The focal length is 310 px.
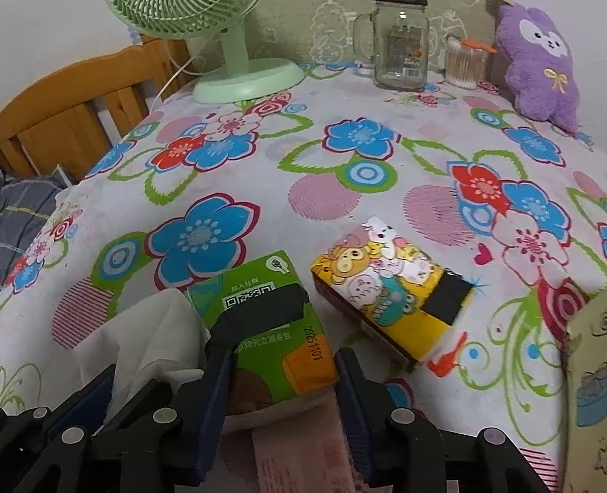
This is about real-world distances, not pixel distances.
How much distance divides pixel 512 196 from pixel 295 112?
24.7 centimetres

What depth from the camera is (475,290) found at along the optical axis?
16.6 centimetres

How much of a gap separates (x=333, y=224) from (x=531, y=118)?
377 mm

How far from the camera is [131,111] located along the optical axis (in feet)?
1.897

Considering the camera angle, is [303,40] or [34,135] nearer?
[303,40]

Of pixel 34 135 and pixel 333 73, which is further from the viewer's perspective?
pixel 34 135

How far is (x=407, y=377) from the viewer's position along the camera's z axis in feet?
0.449

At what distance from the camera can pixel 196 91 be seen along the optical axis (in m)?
0.419

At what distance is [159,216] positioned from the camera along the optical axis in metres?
0.237

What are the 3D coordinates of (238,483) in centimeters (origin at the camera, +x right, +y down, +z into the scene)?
(-2.8, 10.5, 10.8)

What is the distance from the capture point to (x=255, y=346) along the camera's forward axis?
0.117m

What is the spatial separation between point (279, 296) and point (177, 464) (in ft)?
0.274

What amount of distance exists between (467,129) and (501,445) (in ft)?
1.086

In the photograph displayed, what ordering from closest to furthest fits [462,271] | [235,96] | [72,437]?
[72,437], [462,271], [235,96]

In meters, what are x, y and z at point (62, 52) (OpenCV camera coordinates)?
(-0.554, -0.490, 0.469)

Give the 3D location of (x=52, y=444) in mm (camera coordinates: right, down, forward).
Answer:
(-64, 49, 48)

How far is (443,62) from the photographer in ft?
1.396

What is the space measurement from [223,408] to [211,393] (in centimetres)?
1.0

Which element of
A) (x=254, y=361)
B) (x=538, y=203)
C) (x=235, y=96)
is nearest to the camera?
(x=254, y=361)

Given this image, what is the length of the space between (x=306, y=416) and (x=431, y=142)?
0.267m

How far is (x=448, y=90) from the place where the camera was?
384mm

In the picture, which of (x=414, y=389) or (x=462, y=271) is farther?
(x=462, y=271)

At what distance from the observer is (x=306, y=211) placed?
0.723 feet
